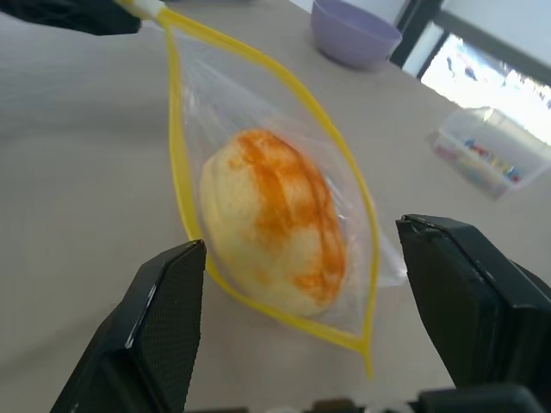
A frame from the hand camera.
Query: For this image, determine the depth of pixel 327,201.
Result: 14.1 cm
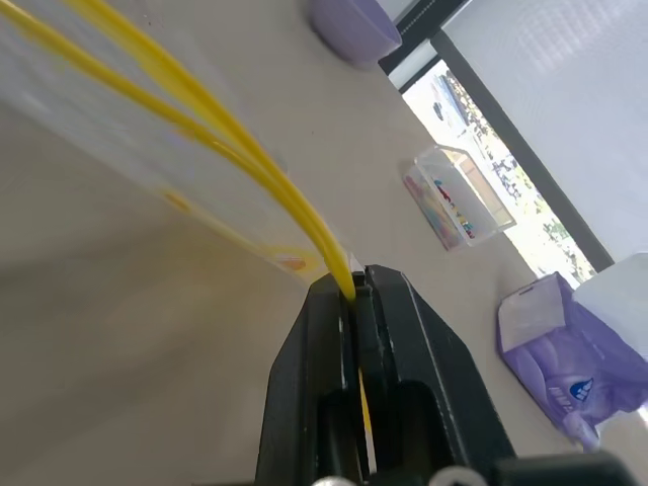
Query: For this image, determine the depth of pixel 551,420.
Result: 31.6 cm
